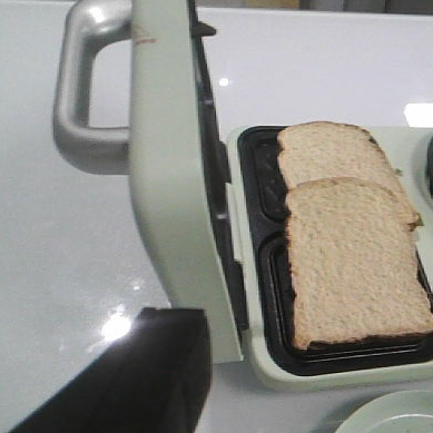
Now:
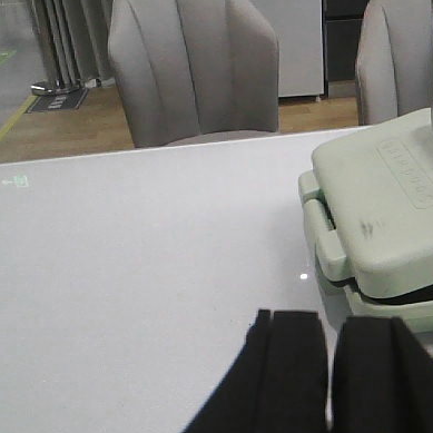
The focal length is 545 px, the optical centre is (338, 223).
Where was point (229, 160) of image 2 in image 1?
hidden
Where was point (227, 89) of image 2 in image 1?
out of view
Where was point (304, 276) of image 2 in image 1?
hidden
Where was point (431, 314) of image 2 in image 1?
[338, 383]
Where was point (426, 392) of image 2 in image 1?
on the gripper
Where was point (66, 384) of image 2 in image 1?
out of view
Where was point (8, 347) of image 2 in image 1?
out of view
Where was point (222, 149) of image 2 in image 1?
hidden
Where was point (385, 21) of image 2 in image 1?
out of view
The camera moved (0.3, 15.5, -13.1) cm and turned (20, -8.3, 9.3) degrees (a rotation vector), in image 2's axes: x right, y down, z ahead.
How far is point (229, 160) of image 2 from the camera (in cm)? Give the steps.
Same point in image 1: hidden, so can't triangulate
Estimated depth ~ 84.5 cm
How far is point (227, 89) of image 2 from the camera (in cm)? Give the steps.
Same point in image 1: out of view, so can't triangulate
Estimated depth ~ 171.5 cm
